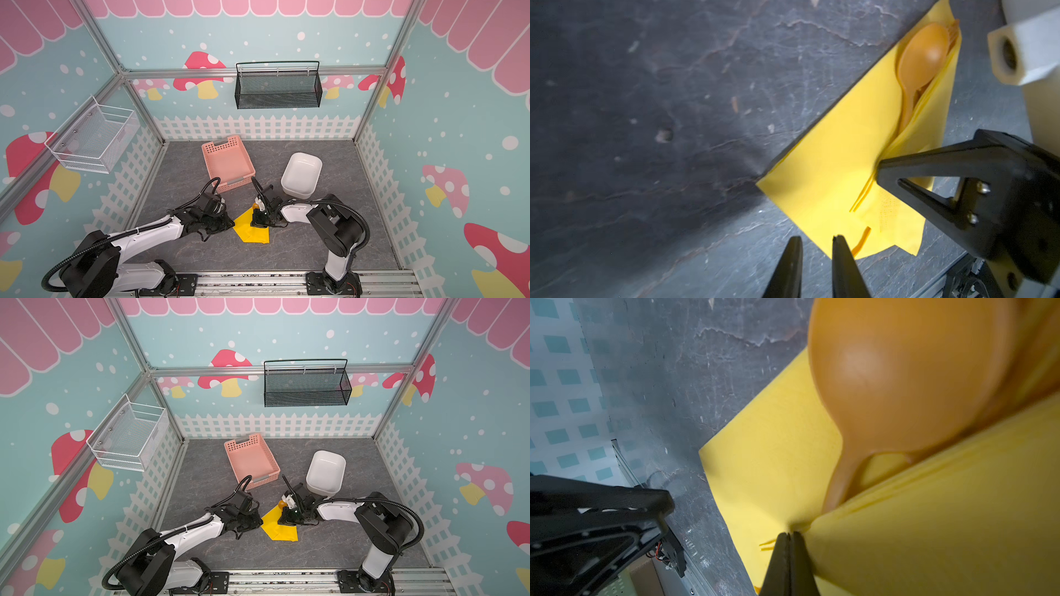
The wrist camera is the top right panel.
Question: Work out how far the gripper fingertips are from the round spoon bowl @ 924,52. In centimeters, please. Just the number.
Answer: 14.2

